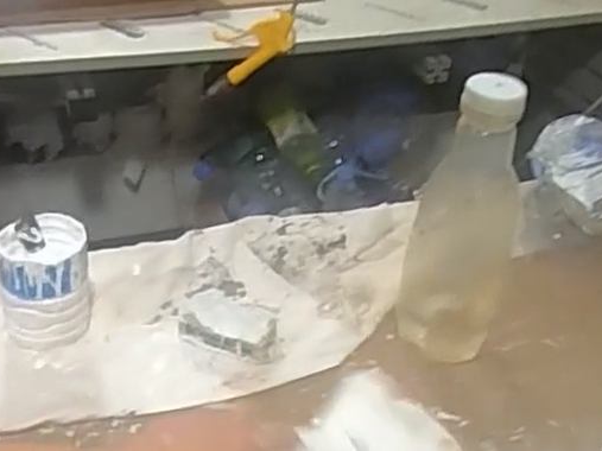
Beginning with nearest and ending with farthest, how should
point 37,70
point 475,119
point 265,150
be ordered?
point 475,119
point 37,70
point 265,150

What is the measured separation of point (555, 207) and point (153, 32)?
2.332ft

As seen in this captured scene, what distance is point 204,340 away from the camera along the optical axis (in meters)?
0.639

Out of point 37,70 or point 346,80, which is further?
point 346,80

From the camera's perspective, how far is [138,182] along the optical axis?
170.0 cm

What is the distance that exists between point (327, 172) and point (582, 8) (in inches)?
20.82

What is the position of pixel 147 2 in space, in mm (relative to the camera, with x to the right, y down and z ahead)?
(-257, -374, 1388)

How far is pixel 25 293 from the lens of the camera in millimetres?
605

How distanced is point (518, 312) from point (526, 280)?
0.167 feet

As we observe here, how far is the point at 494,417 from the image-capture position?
0.624 metres

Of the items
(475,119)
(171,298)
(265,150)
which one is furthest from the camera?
(265,150)

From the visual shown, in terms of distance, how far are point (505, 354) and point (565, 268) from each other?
0.140 m

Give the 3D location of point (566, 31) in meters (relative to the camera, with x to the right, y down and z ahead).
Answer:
(0.486, -0.355, 1.533)

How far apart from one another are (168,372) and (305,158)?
0.965 meters

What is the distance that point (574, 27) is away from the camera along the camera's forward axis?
4.984 feet

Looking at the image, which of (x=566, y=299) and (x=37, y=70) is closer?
(x=566, y=299)

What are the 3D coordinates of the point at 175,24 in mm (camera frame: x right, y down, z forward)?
(-201, -321, 1319)

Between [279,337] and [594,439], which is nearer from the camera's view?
[594,439]

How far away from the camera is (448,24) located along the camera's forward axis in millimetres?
1381

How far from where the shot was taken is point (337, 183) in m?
1.554

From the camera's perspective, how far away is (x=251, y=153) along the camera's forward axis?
157.0 centimetres

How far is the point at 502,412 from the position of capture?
628 millimetres

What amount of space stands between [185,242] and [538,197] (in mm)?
353
